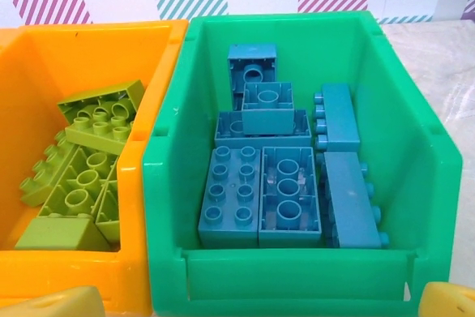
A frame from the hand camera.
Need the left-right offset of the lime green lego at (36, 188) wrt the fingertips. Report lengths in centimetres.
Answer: Left: 14 centimetres
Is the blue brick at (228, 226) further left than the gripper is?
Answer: Yes
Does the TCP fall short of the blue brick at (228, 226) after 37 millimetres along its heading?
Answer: Yes
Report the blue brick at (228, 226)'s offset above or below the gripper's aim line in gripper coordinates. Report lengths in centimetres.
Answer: Down: 2 centimetres
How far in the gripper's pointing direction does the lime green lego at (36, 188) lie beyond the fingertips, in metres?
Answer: 0.11 metres
